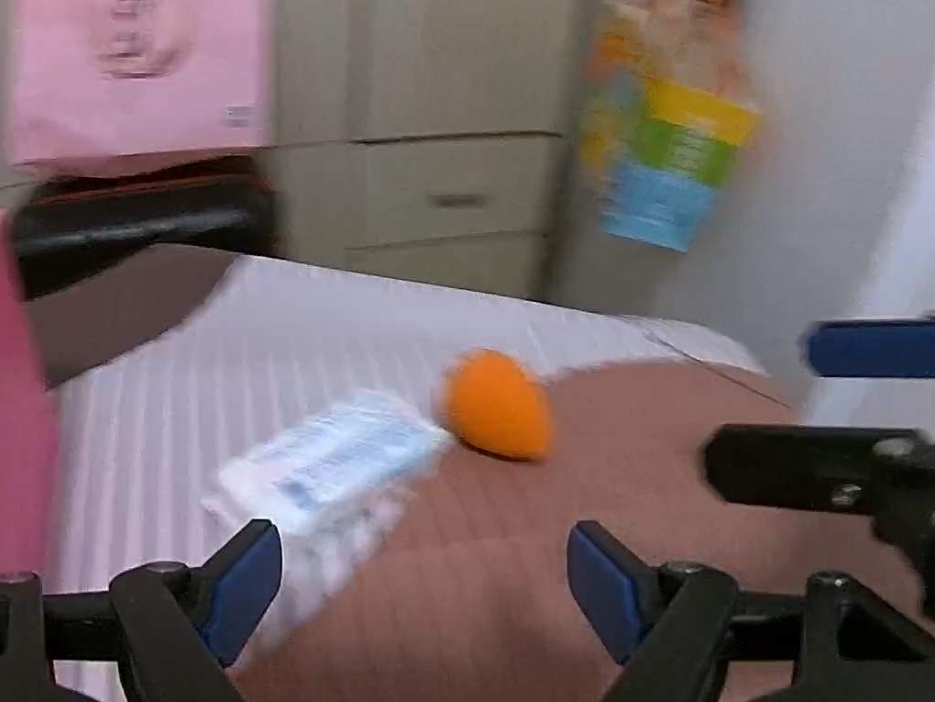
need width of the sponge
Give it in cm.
4.4 centimeters
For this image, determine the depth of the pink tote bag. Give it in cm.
68.4 centimeters
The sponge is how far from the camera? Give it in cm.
27.4 centimeters
